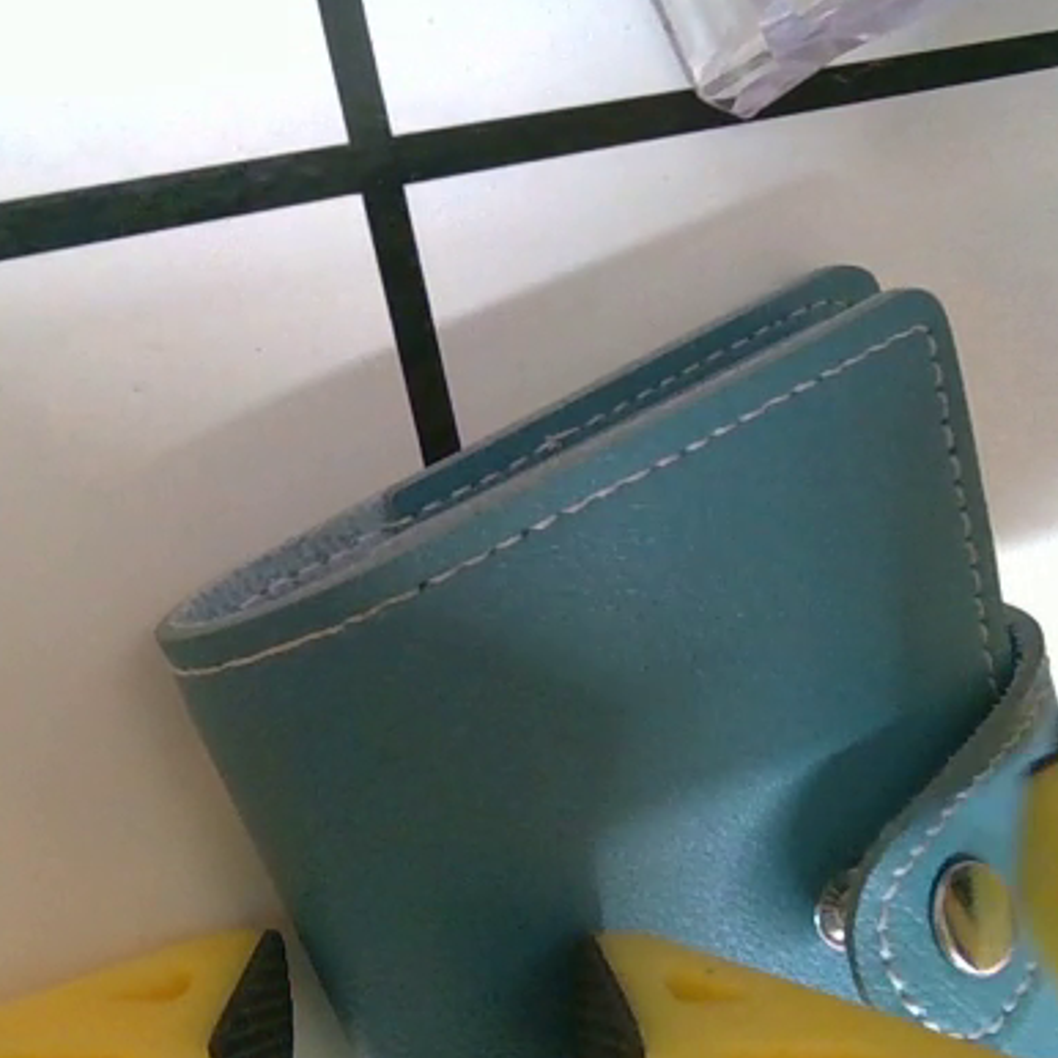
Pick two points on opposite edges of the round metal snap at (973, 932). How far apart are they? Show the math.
True span ~ 1.1 cm
Edge pixels: (973, 859), (973, 974)
Apparent span = 974 - 859 = 115 px
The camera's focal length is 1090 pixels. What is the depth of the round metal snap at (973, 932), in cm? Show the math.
Depth = focal length * true span / apparent span = 1090 * 1.1 / 115 = 10.4 cm
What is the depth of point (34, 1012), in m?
0.074
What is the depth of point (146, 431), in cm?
8.4
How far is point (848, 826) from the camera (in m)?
0.099
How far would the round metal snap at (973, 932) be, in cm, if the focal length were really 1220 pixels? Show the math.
Depth = focal length * true span / apparent span = 1220 * 1.1 / 115 = 11.7 cm
